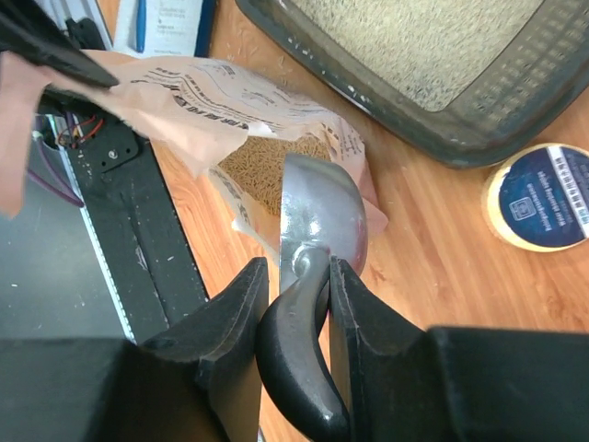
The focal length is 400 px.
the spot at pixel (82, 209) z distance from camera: 20.9 inches
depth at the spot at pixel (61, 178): 21.1 inches
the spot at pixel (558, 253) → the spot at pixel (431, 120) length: 7.9 inches
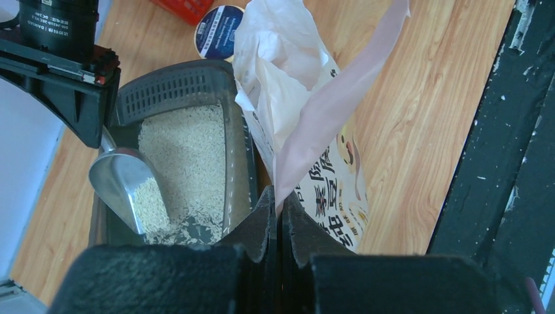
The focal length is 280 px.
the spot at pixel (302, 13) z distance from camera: 7.5 inches
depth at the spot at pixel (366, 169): 15.7 inches
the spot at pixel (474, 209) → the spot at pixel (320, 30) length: 13.2 inches
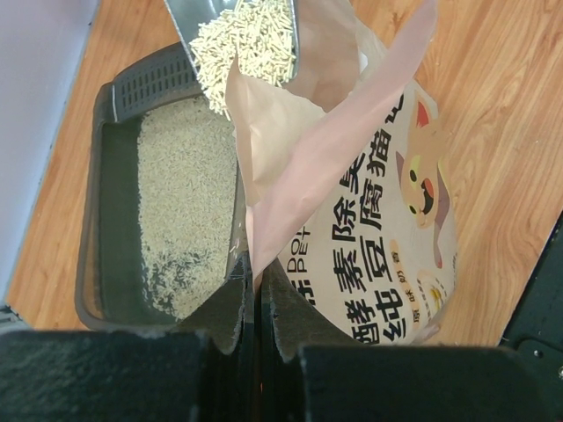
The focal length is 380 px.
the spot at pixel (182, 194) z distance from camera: 19.8 inches
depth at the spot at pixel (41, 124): 25.5 inches
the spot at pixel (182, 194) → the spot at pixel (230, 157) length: 3.4 inches
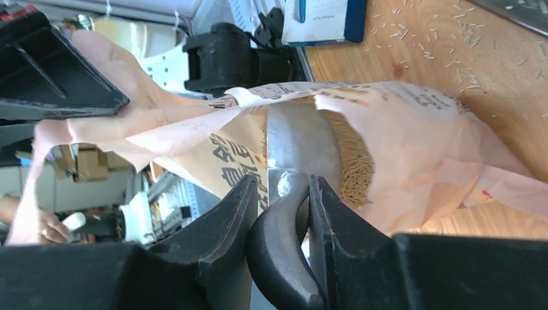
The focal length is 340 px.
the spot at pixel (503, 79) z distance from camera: 10.7 inches
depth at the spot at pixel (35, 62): 8.2 inches
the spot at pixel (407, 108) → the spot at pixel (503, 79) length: 5.1 inches
